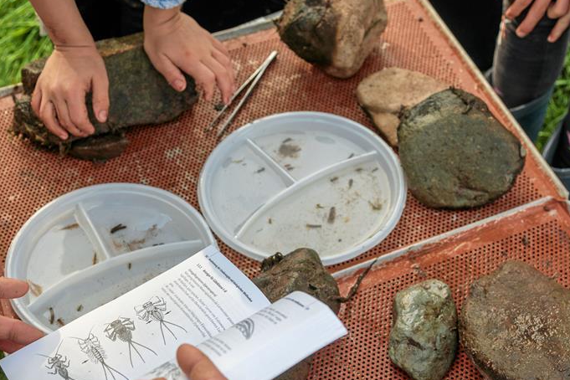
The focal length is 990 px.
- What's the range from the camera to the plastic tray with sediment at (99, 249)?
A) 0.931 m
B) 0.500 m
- A) 0.931 m
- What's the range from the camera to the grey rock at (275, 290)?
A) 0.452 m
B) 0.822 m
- B) 0.822 m
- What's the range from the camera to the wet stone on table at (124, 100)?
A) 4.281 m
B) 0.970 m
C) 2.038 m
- B) 0.970 m
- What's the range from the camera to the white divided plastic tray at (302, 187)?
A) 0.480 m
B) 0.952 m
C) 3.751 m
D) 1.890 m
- B) 0.952 m
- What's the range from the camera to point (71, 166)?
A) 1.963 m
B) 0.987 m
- B) 0.987 m
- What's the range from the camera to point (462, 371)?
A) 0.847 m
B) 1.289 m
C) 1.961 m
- A) 0.847 m
